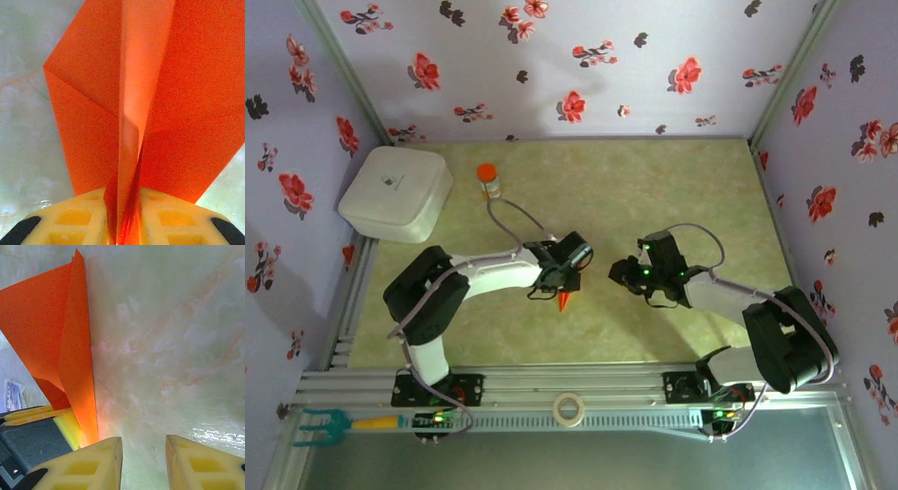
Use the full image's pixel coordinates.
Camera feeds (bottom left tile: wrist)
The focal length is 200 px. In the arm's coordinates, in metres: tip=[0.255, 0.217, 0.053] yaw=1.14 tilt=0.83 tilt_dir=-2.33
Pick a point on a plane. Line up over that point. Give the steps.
Plane: pixel (52, 337)
Going straight down, the gripper lands at: (192, 417)
Offset right in the picture ~ -0.138 m
Offset up in the picture ~ 0.049 m
Picture right, in the arm's axes = (cos(yaw), sin(yaw)) = (cos(1.14), sin(1.14)) = (0.418, 0.909)
Picture up, in the arm's axes = (-sin(yaw), cos(yaw)) = (-0.909, 0.418)
Move = offset right * picture right + offset up * picture up = -0.138 * (0.418, 0.909) + 0.049 * (-0.909, 0.418) = (-0.102, -0.105) m
Goal = tip + move = (0.255, 0.217) + (-0.102, -0.105) = (0.153, 0.112) m
Distance to move = sqrt((-0.102)**2 + (-0.105)**2) = 0.146 m
Already lined up (within 0.02 m)? 0.146 >= 0.02, so no
